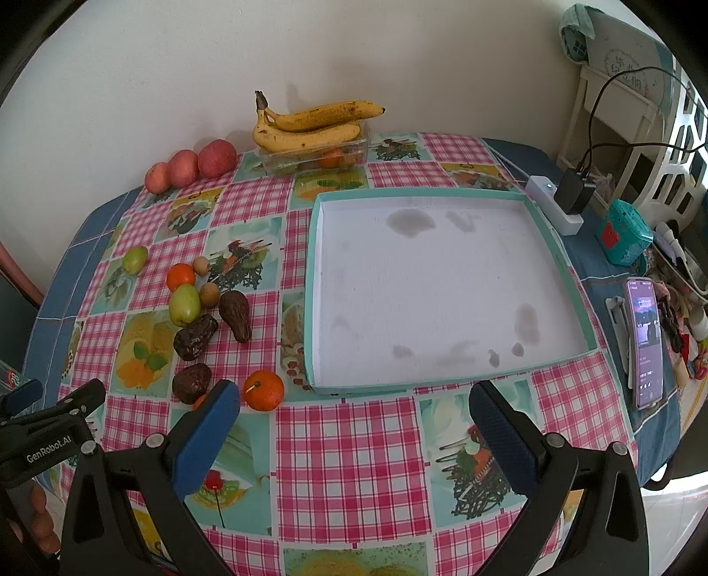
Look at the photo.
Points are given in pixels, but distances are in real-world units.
The straight-line distance between point (258, 139) and point (434, 217) is 289mm.
Looking through the camera, point (509, 200) is about 311mm away.
Measured from the camera, point (155, 328) is 274mm away.
The camera is separated from point (182, 393) by 209mm.
In this image, the depth of point (506, 101) is roughly 390mm.
The z-distance from the camera to point (367, 509) is 170mm.
A string stretched from point (155, 328) to point (182, 393) would measure 120mm.
